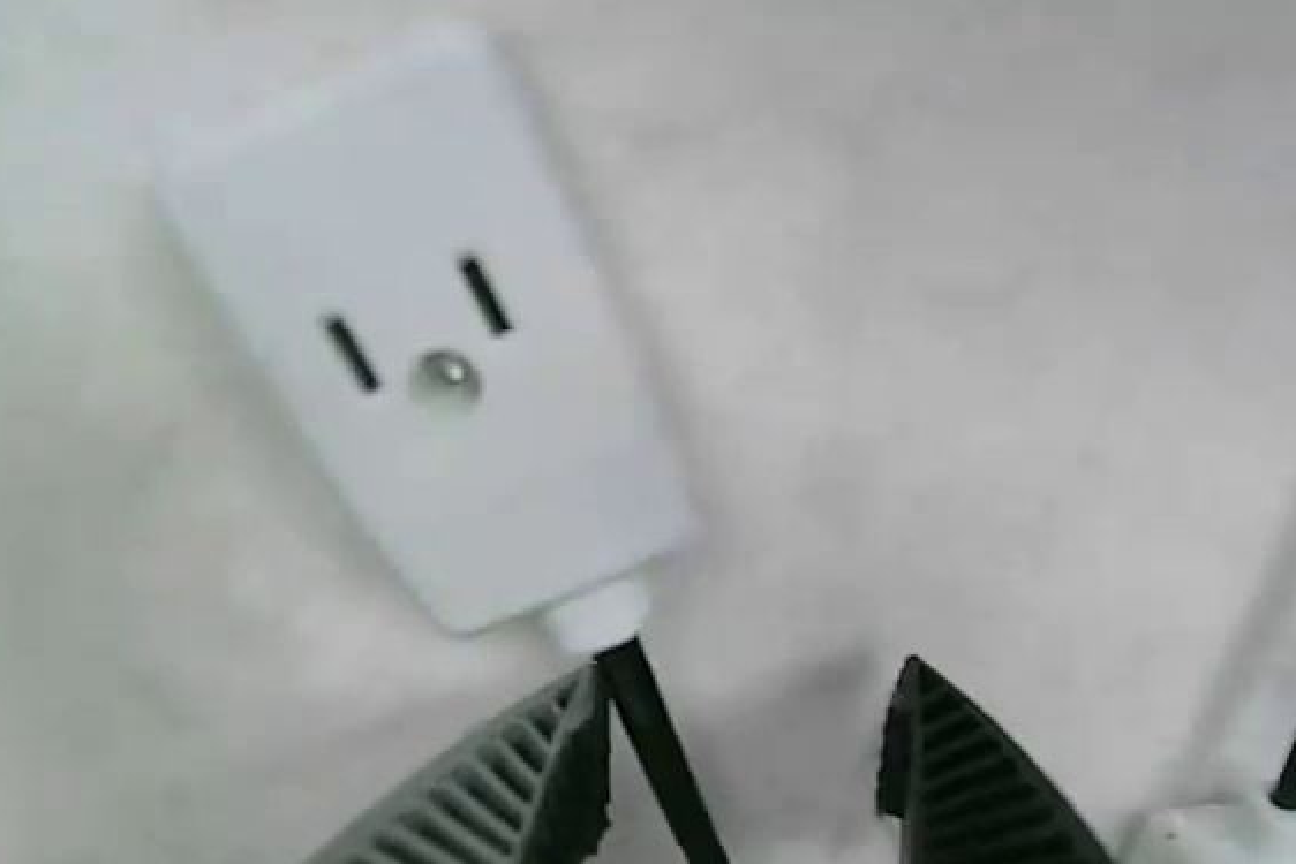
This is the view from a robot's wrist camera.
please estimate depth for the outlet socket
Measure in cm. 10.2 cm
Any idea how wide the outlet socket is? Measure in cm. 3.3 cm
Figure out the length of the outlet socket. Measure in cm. 5.6 cm
